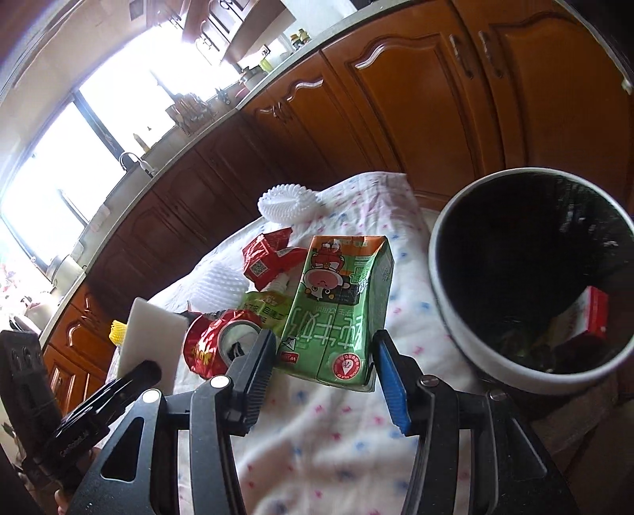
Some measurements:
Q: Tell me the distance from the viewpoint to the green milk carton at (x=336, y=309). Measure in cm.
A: The camera is 12.1 cm from the green milk carton at (x=336, y=309).
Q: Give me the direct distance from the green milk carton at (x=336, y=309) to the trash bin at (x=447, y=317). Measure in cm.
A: Estimated: 7.4 cm.
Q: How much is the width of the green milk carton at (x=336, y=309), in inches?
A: Best guess: 2.0 in.
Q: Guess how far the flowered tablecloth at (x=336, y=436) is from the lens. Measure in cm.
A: I'd say 13.9 cm.
